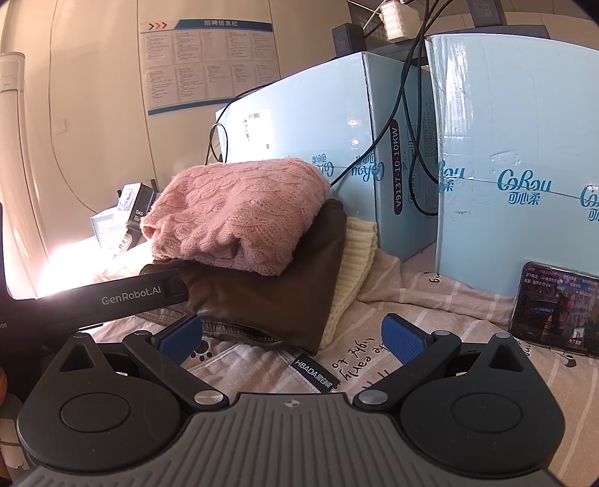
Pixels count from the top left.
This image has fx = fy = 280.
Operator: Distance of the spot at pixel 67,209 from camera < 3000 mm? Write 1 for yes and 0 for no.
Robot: 1
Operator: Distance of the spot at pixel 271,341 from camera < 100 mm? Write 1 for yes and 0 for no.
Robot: 0
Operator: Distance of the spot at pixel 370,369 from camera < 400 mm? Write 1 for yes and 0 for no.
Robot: 1
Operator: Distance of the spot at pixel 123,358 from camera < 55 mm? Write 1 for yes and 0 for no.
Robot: 0
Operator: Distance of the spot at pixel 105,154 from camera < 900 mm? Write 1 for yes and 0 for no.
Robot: 0
